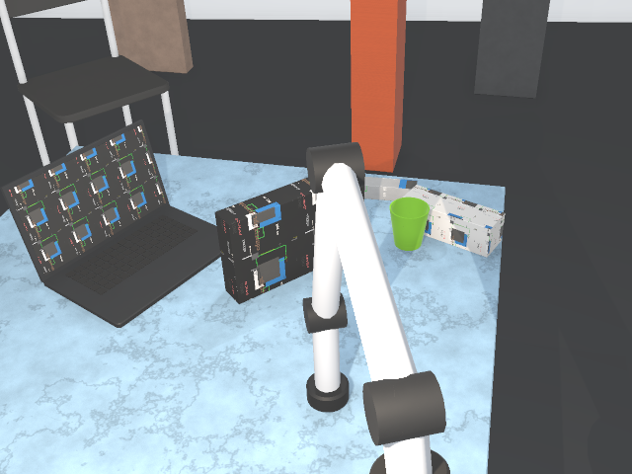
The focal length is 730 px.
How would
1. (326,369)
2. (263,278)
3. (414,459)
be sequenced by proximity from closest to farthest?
(414,459) → (326,369) → (263,278)

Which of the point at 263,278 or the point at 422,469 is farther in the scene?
the point at 263,278

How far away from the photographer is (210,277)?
1483mm

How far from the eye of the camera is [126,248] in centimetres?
155.6

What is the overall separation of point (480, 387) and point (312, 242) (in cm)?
43.9

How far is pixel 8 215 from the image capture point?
1.699 m

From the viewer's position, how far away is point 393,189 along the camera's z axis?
1673mm

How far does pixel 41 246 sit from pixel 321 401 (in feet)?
2.187

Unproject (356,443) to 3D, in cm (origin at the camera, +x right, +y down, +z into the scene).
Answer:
(6.4, 32.1, 113.0)

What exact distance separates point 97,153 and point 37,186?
14.6 cm

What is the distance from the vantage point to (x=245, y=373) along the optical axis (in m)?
1.262

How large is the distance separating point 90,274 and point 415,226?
2.174ft

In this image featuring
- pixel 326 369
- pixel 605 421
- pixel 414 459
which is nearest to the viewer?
pixel 414 459

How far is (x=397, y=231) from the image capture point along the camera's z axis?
1509mm

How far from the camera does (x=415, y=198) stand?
153.3 centimetres

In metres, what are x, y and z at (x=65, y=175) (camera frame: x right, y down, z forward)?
(-0.496, -0.123, 1.472)

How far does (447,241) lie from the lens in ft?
5.067

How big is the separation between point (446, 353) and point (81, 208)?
791mm

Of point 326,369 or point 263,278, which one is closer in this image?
point 326,369

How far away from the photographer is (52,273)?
1488 millimetres

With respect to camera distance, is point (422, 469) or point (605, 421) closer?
point (422, 469)

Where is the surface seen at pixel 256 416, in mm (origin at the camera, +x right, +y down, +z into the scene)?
(-96, 289, 1184)

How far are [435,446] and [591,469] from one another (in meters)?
0.919
